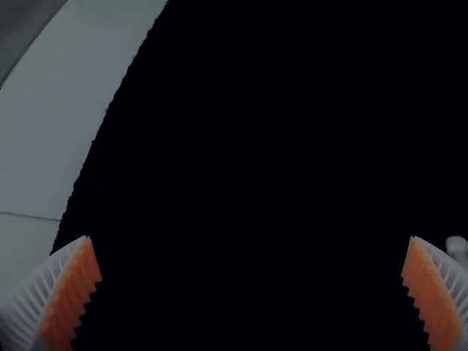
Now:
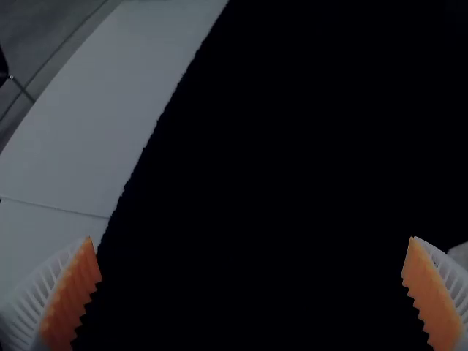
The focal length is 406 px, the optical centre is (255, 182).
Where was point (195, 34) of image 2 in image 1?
[151, 14]
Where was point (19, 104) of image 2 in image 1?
out of view
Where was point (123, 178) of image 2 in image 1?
[75, 175]
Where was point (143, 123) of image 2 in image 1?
[95, 113]
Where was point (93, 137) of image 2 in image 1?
[47, 133]
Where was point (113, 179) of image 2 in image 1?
[65, 177]
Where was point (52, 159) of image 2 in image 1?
[7, 160]
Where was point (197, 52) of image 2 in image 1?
[151, 32]
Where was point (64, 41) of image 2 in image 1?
[38, 33]
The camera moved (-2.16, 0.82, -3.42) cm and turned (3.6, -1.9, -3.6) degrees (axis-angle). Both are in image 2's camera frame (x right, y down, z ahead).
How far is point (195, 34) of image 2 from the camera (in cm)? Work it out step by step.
In image 1: (151, 14)
Lens distortion: too large to triangulate
Depth by eye ≈ 49.6 cm
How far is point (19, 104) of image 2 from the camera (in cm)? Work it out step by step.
In image 1: out of view, so can't triangulate
Depth by eye ≈ 180.2 cm
